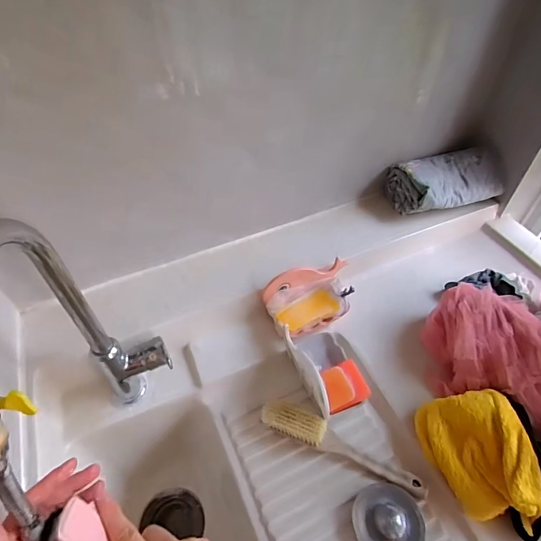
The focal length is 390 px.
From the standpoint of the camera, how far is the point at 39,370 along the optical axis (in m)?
0.567

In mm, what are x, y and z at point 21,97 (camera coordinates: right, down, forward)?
(-293, -204, 458)

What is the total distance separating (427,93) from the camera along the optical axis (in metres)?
0.753

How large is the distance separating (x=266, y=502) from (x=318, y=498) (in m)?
0.067

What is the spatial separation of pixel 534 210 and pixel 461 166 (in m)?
0.226

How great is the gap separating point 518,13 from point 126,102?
64.1 centimetres

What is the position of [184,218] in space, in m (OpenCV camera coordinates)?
(-0.137, -0.083, 0.622)

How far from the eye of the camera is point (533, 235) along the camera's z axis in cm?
84.0

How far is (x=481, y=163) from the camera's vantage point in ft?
2.517

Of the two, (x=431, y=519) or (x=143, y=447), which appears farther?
(x=143, y=447)

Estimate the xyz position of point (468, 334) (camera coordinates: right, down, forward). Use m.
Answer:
(0.278, 0.089, 0.547)

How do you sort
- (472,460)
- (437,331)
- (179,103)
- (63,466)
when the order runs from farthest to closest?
(437,331) → (179,103) → (472,460) → (63,466)

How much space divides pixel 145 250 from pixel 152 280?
0.051 m

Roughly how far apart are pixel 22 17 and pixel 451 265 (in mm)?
727

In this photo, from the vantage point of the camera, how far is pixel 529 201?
0.828 meters

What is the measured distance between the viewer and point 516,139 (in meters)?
0.716

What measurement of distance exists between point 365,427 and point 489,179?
54.6 cm

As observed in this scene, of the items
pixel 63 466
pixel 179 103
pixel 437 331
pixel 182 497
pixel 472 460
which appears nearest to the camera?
pixel 63 466

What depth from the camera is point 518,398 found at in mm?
505

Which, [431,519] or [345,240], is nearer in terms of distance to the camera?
[431,519]

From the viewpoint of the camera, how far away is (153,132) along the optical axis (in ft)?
1.803

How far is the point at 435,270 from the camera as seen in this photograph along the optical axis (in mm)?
717

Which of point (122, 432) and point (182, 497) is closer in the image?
point (122, 432)
